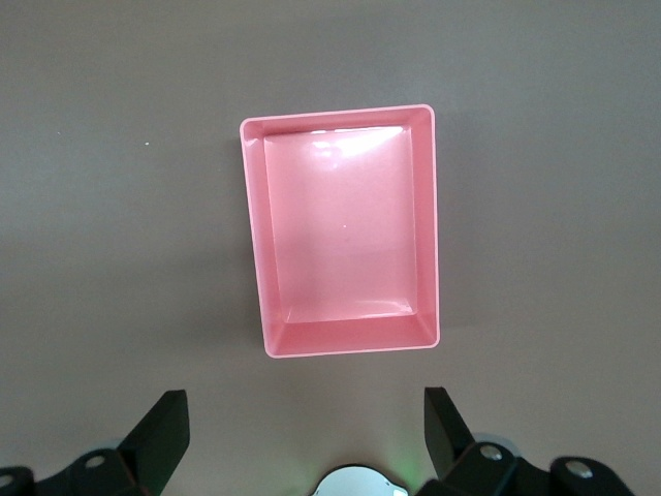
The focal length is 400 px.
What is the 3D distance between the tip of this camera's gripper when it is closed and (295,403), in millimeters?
545

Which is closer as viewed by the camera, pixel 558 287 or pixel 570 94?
pixel 570 94

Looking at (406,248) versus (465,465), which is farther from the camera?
(406,248)

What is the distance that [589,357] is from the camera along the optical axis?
2.109 ft

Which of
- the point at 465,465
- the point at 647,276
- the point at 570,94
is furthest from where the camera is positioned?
the point at 647,276

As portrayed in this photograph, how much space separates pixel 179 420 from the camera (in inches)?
5.56

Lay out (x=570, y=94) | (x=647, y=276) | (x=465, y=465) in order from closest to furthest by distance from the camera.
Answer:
(x=465, y=465), (x=570, y=94), (x=647, y=276)

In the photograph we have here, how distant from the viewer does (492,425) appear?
26.43 inches

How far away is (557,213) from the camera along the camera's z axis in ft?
1.960

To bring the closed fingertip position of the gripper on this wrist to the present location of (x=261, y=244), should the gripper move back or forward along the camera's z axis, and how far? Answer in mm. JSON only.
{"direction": "forward", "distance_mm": 387}

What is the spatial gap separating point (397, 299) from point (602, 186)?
1.141ft

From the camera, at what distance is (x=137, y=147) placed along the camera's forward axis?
59.1 cm

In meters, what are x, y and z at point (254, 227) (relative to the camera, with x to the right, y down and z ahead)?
(-0.103, -0.029, 0.524)

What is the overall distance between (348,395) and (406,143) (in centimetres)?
41.4

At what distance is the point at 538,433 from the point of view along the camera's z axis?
2.206 ft

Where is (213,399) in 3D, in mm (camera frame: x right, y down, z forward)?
(-202, 252, 670)

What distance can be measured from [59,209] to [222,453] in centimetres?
48.2

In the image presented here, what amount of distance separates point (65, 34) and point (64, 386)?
554 mm

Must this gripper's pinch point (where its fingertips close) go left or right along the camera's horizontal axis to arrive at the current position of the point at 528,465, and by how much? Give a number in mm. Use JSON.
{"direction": "right", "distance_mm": 63}

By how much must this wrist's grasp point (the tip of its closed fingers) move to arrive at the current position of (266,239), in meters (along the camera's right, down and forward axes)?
(-0.085, -0.075, 0.419)

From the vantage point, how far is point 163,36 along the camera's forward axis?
56.0 cm

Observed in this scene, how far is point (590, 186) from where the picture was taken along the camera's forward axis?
1.929 feet

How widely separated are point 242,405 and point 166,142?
44.0 centimetres

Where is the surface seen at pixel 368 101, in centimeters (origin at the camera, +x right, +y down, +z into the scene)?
(5.0, -21.2, 57.2)

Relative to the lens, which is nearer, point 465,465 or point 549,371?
point 465,465

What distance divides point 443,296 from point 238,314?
1.073 ft

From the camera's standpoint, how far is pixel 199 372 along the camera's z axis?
2.167 feet
